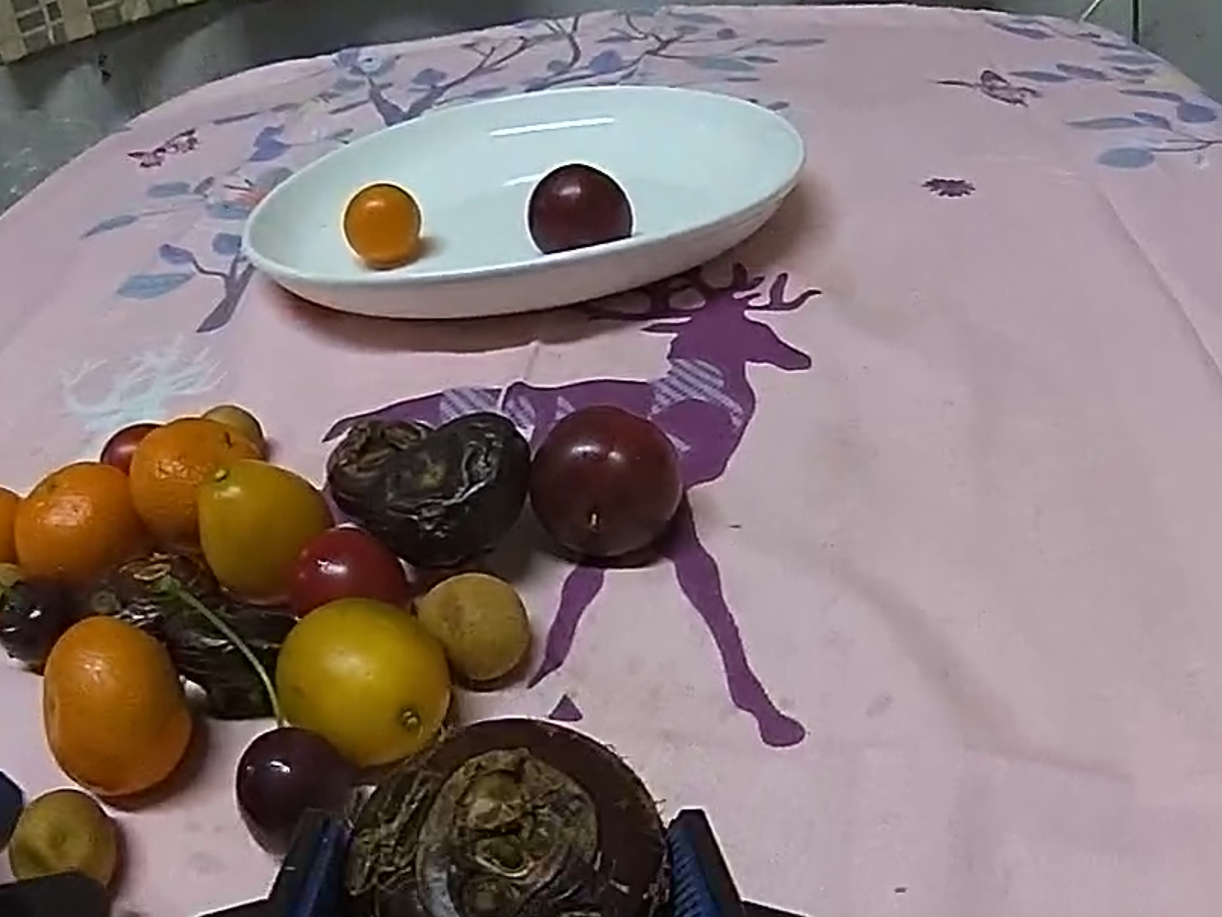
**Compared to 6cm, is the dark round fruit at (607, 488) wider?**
No

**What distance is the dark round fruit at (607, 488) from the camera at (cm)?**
22.9

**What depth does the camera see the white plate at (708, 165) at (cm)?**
41.1

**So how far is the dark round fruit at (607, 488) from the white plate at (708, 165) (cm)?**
26.8

